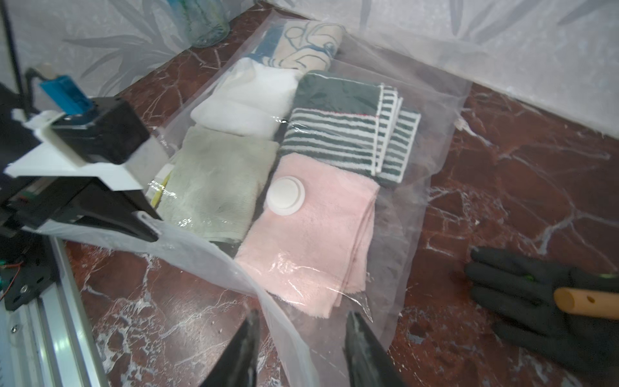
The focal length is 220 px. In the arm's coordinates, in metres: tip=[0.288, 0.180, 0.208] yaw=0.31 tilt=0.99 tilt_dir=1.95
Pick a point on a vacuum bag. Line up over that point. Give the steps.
Vacuum bag: at (415, 200)
Spot straight below the gripper: (320, 325)
Offset right in the picture: about 0.145 m
Offset up in the picture: about 0.150 m
Picture right, in the arm's axes = (cos(yaw), sin(yaw)) = (cos(0.31), sin(0.31)) = (0.952, 0.305)
Picture up, in the arm's axes = (-sin(yaw), cos(yaw)) = (-0.305, 0.952)
Move = offset right * picture right + offset up * picture up = 0.145 * (0.952, 0.305) + 0.150 * (-0.305, 0.952) = (0.092, 0.187) m
Target = tip + move = (0.288, 0.180) + (0.092, 0.187) = (0.380, 0.367) m
Distance to move = sqrt(0.092^2 + 0.187^2) = 0.208 m
Lined up to begin with (within 0.02 m)? 0.208 >= 0.02, so no
